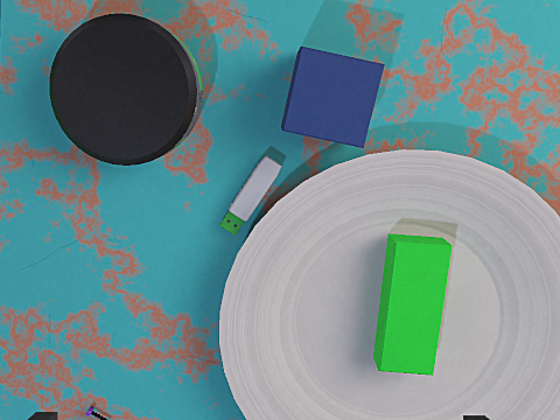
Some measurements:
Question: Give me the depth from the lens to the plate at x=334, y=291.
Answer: Around 36.9 centimetres.

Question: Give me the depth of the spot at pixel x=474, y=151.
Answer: Around 35.6 centimetres.

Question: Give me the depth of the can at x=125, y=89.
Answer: Around 31.1 centimetres.

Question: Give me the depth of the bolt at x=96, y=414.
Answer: Around 38.5 centimetres.

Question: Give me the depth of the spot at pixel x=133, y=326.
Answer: Around 37.6 centimetres.

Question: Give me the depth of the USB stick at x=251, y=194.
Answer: Around 34.9 centimetres.

